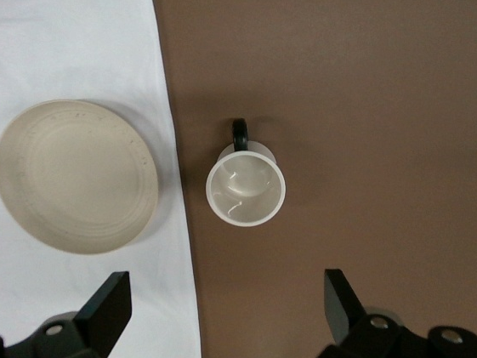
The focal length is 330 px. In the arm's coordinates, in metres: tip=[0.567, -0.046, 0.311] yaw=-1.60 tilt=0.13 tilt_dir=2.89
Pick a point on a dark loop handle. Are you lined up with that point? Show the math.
Dark loop handle: pixel (241, 138)
Spot straight below the gripper: (246, 144)
Gap right in the picture ≈ -0.004 m
Gap up in the picture ≈ 0.020 m
Picture right, in the arm's axes = (cos(yaw), sin(yaw)) = (cos(-1.60), sin(-1.60)) = (-0.029, -1.000)
Picture up, in the arm's axes = (-sin(yaw), cos(yaw)) = (1.000, -0.029)
Move = gap right × picture right + gap up × picture up = -0.004 × (-0.029, -1.000) + 0.020 × (1.000, -0.029) = (0.020, 0.003) m
New position = tip + move = (0.567, -0.046) + (0.020, 0.003) = (0.587, -0.043) m
Length of the move = √(0.020² + 0.003²) = 0.02022 m
Lined up (within 0.02 m)? 0.02022 ≥ 0.02, so no
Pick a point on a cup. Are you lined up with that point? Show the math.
Cup: pixel (246, 182)
Spot straight below the gripper: (246, 144)
Gap right in the picture ≈ 0.000 m
Gap up in the picture ≈ -0.056 m
Picture right, in the arm's axes = (cos(yaw), sin(yaw)) = (cos(-1.60), sin(-1.60)) = (-0.029, -1.000)
Picture up, in the arm's axes = (-sin(yaw), cos(yaw)) = (1.000, -0.029)
Move = gap right × picture right + gap up × picture up = 0.000 × (-0.029, -1.000) + (-0.056) × (1.000, -0.029) = (-0.056, 0.002) m
New position = tip + move = (0.567, -0.046) + (-0.056, 0.002) = (0.511, -0.044) m
Length of the move = √((-0.056)² + 0.002²) = 0.056 m
Lined up (within 0.02 m)? 0.056 ≥ 0.02, so no
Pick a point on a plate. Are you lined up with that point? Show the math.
Plate: pixel (76, 171)
Spot straight below the gripper: (246, 144)
Gap right in the picture ≈ -0.242 m
Gap up in the picture ≈ -0.036 m
Picture right, in the arm's axes = (cos(yaw), sin(yaw)) = (cos(-1.60), sin(-1.60)) = (-0.029, -1.000)
Picture up, in the arm's axes = (-sin(yaw), cos(yaw)) = (1.000, -0.029)
Move = gap right × picture right + gap up × picture up = -0.242 × (-0.029, -1.000) + (-0.036) × (1.000, -0.029) = (-0.029, 0.243) m
New position = tip + move = (0.567, -0.046) + (-0.029, 0.243) = (0.538, 0.197) m
Length of the move = √((-0.029)² + 0.243²) = 0.245 m
Lined up (within 0.02 m)? 0.245 ≥ 0.02, so no
